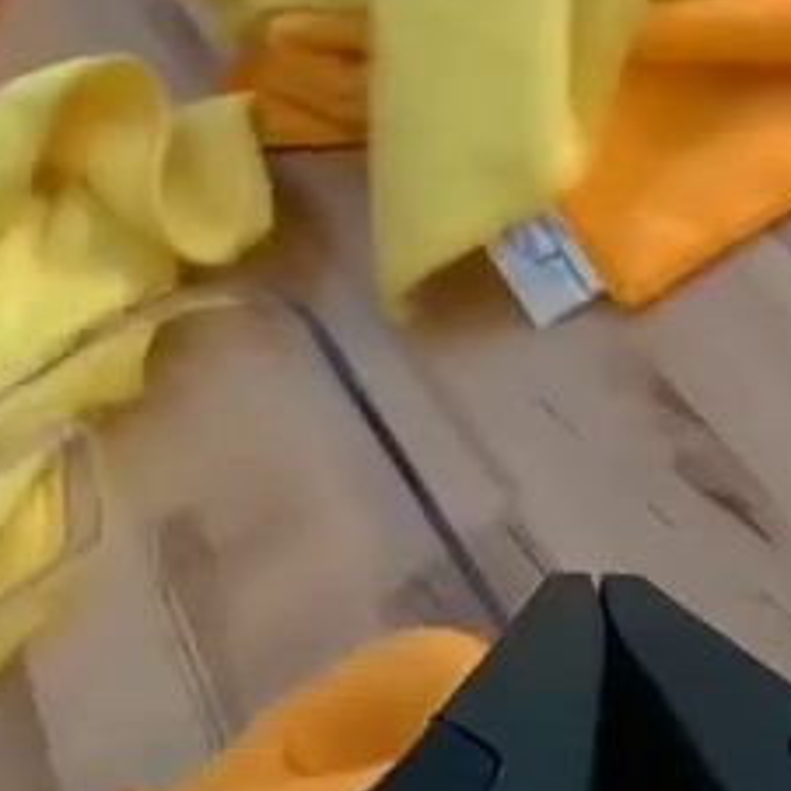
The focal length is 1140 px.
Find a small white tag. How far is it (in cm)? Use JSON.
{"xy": [537, 257], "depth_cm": 29.9}
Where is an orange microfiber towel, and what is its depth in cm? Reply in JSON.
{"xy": [327, 740], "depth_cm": 22.8}
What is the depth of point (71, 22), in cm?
47.2
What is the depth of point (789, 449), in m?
0.256
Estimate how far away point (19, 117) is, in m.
0.336
